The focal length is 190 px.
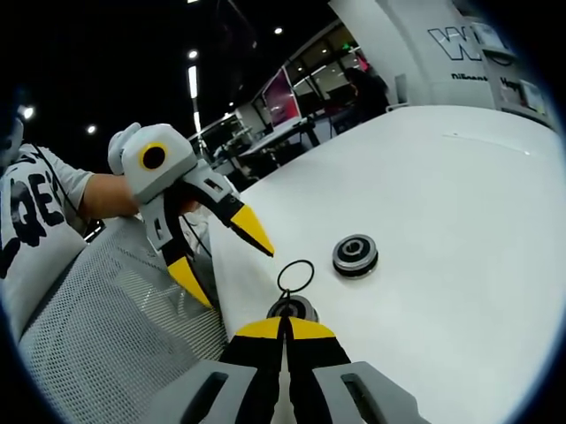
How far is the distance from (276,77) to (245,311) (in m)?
0.830

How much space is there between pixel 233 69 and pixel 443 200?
4.135 meters

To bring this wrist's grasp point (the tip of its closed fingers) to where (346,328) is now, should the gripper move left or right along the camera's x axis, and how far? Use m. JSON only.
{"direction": "right", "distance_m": 0.043}

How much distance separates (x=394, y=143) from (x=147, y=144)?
47.8cm

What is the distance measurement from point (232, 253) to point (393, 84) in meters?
2.400

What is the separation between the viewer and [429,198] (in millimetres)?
182

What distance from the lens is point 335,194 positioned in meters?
0.296

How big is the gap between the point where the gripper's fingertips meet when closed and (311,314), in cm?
1.9

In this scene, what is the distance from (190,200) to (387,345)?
250 millimetres

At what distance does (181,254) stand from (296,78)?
14.729 feet

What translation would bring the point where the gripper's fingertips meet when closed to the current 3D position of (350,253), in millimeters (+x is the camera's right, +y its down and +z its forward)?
(53, -36, 30)

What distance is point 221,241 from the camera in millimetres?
359

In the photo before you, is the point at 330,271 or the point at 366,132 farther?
the point at 366,132

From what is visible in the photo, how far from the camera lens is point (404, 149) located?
32.1 centimetres

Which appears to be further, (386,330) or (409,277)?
(409,277)

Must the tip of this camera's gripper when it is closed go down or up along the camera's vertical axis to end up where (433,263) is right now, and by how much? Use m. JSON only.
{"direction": "up", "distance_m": 0.027}

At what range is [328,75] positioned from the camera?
2.767 metres

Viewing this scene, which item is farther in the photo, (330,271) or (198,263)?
(198,263)

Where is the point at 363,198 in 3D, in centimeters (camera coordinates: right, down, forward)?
(11.3, -3.7, 25.1)

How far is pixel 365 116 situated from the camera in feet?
5.540

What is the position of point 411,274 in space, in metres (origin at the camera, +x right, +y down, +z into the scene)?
(0.107, 0.043, 0.128)

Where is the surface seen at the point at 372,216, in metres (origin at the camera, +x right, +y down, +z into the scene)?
(0.107, -0.008, 0.211)

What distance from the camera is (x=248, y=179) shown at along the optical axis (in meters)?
3.458

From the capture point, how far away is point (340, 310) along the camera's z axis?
0.138m

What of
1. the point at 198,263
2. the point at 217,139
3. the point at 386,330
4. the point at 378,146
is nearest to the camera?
the point at 386,330

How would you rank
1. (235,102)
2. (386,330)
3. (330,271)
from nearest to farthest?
(386,330), (330,271), (235,102)

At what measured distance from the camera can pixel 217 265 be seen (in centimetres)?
29.0
